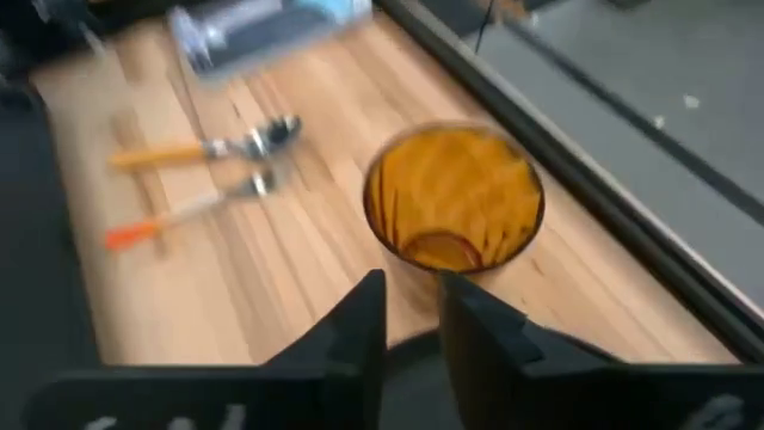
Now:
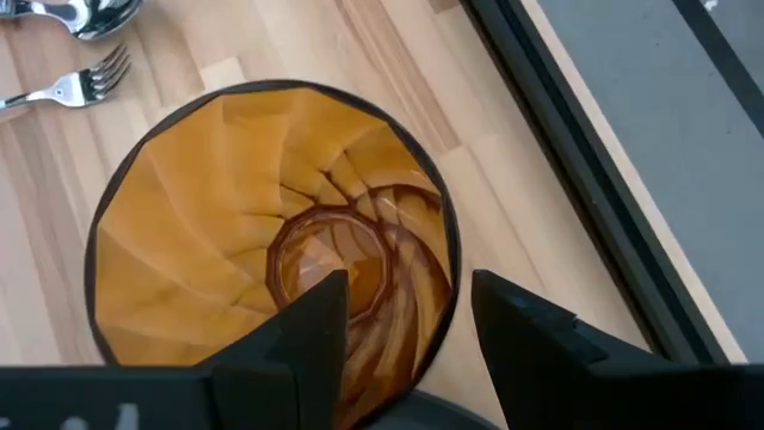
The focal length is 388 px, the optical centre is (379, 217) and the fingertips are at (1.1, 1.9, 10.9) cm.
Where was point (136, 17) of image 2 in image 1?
[289, 147]
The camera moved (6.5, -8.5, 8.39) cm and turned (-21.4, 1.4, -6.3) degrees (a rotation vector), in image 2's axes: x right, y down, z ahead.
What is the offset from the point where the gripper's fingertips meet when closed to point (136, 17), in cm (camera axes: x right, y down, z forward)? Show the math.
Same point in image 1: (289, 147)
Lens distortion: small
Corrected for the turn = (289, 147) rotated by (21.4, -1.4, 6.3) degrees = (282, -35)
Disparity in x = 282 - 136 = 146 px
Pixels from centre = 282 - 379 = -97 px
Depth = (focal length * move right - pixels from centre * move ahead) / disparity = (388 * 6.5 - (-97) * 8.39) / 146 = (2522 - (-813.83)) / 146 = 3335.83 / 146 = 22.8 cm
Right of the camera ~ -14.5 cm
Down from the camera ~ -11.9 cm
Offset = (right, down, depth) - fingertips = (-14.5, -11.9, 22.8) - (1.1, 1.9, 10.9) = (-15.6, -13.8, 11.9) cm
Is that point where the fingertips would close? no
